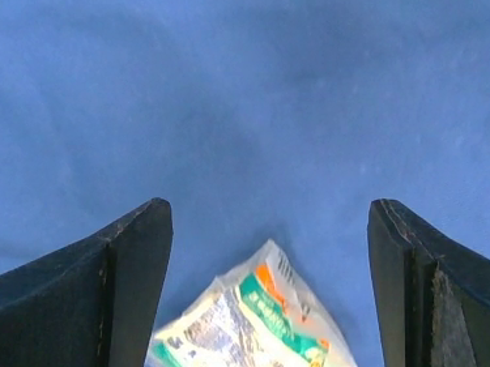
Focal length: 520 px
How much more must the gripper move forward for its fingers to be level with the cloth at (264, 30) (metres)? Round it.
0.10 metres
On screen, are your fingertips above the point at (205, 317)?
Yes
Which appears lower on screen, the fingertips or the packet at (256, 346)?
The packet at (256, 346)
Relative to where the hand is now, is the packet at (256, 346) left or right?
Left
